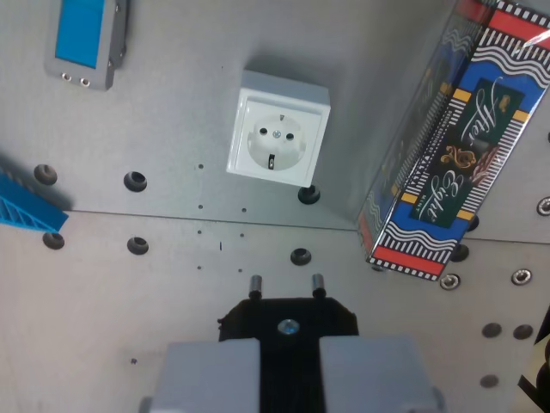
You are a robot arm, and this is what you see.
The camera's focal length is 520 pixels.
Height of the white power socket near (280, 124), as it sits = 5.1 centimeters.
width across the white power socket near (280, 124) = 5.8 centimeters.
